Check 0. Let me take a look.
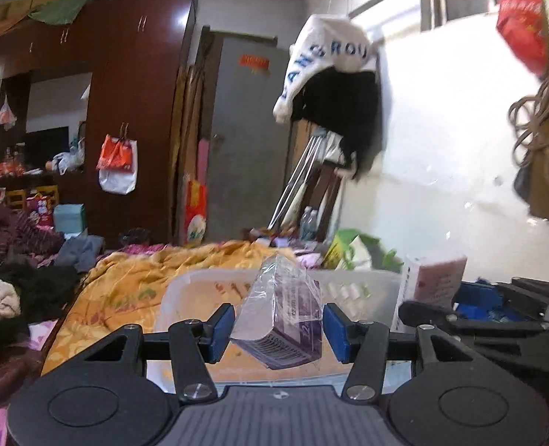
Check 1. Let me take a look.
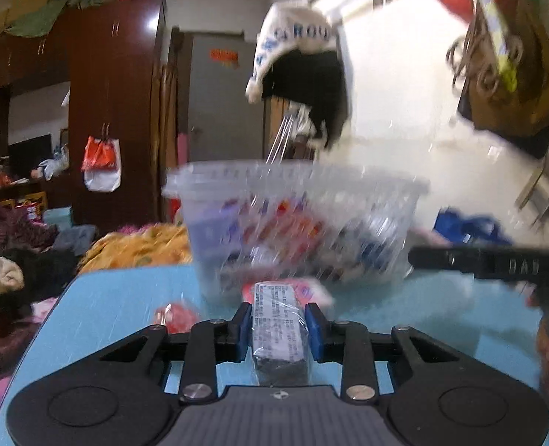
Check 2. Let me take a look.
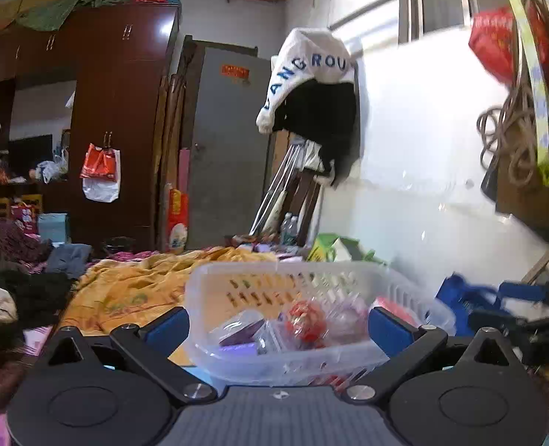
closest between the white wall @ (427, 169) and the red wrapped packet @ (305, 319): red wrapped packet
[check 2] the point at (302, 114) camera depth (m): 1.2
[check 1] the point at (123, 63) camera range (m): 1.8
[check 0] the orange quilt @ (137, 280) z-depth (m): 0.9
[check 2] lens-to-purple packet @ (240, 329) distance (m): 0.3
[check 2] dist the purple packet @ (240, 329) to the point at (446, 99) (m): 1.0
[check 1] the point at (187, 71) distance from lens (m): 2.3
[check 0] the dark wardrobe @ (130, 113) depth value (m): 1.9
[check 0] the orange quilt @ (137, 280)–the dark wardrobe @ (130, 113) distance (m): 1.6
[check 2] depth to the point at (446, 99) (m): 0.8
